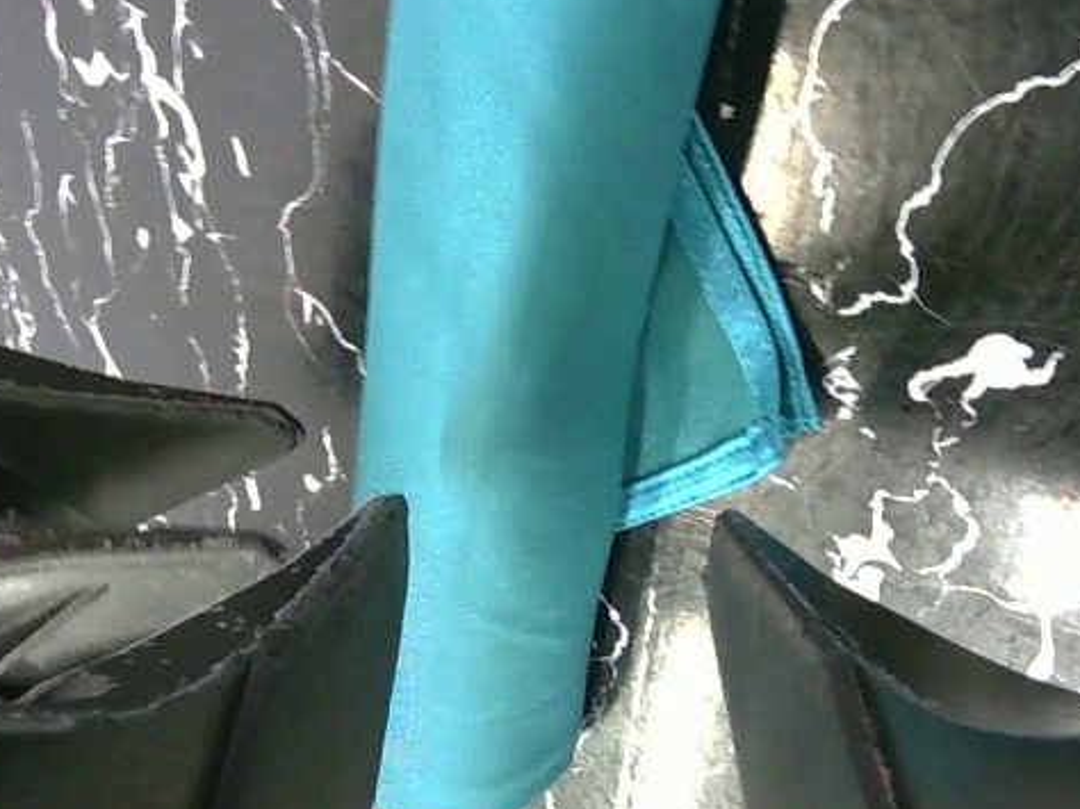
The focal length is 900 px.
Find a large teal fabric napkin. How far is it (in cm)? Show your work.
Location: (586, 372)
Opposite edges: (367, 346), (796, 346)
Apparent size = 796 - 367 = 429 px
Physical size ≈ 8.1 cm
Depth = focal length × physical size / apparent size = 900 × 8.1 / 429 = 17.0 cm
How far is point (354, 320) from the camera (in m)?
0.23
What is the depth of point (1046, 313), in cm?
13.9
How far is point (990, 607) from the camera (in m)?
0.16
